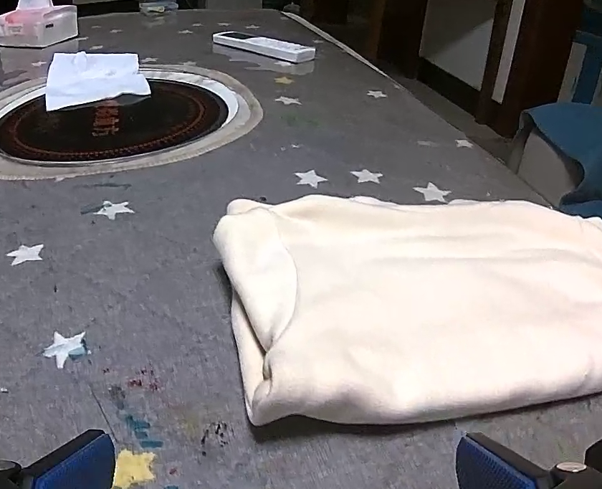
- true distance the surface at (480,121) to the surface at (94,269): 256.7cm
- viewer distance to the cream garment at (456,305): 24.1cm
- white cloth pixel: (97,79)
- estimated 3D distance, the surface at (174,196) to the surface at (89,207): 5.8cm
